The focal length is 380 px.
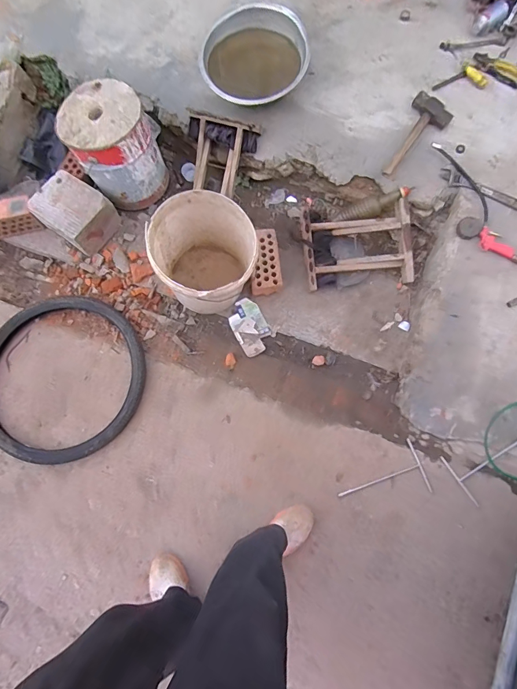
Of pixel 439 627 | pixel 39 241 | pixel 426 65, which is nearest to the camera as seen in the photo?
pixel 439 627

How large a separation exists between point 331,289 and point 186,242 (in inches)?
21.60

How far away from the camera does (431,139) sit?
1266mm

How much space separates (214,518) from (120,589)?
34.1cm

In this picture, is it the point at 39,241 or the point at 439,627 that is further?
the point at 39,241

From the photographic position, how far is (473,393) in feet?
4.12

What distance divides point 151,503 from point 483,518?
1.06 m

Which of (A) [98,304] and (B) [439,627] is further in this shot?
(A) [98,304]

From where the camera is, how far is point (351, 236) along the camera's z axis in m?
1.44

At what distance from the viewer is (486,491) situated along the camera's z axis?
1.22 metres

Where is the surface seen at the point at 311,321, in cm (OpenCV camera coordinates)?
(19.4, -8.3, 137.4)

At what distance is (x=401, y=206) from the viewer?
1337mm

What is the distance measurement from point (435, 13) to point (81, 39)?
1.28m

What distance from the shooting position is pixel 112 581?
3.809 feet

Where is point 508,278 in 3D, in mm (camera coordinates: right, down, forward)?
(831, -220, 1260)

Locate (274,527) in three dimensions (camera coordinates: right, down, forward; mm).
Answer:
(47, 542, 1123)

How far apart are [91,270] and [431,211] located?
127.8cm

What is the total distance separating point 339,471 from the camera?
1.24 m

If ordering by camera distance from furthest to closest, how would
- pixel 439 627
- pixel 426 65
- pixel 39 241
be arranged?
pixel 39 241
pixel 426 65
pixel 439 627

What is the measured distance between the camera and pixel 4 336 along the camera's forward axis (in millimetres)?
1348

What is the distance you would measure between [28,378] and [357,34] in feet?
5.48

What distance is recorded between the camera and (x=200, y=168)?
1409 millimetres

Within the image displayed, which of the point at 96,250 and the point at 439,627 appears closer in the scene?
the point at 439,627
